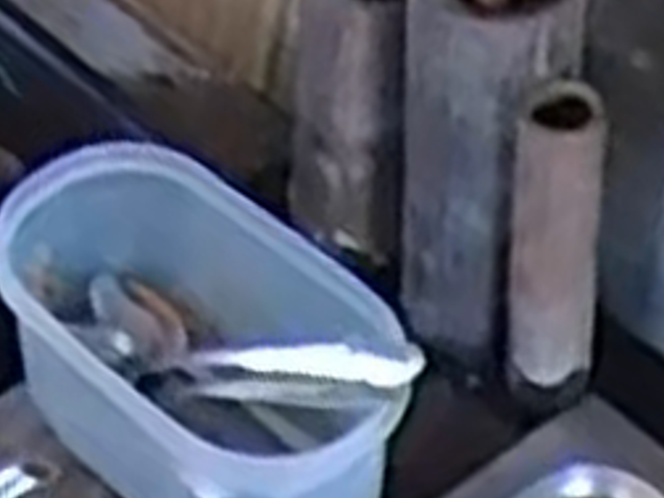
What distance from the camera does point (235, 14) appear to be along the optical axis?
1033mm

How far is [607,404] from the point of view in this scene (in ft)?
2.69

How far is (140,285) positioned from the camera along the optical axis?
82.9cm

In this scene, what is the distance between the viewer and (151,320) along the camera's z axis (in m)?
0.83

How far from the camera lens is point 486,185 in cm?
76.1

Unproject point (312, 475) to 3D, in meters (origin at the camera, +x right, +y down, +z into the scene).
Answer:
(-0.007, 0.078, 0.729)

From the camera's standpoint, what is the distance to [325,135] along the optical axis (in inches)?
32.47

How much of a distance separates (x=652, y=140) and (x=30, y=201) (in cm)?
23.0

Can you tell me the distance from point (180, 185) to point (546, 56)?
0.496 ft

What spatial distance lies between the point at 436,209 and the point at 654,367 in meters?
0.12

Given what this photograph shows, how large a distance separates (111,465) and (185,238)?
9.1 cm

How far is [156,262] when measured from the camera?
81.4 centimetres

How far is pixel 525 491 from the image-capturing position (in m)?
0.79

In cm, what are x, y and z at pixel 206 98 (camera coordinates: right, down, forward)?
(-6.2, -7.4, 104.4)

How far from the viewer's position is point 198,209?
31.16 inches

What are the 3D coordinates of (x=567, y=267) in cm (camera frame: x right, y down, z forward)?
(8.4, 0.7, 76.9)
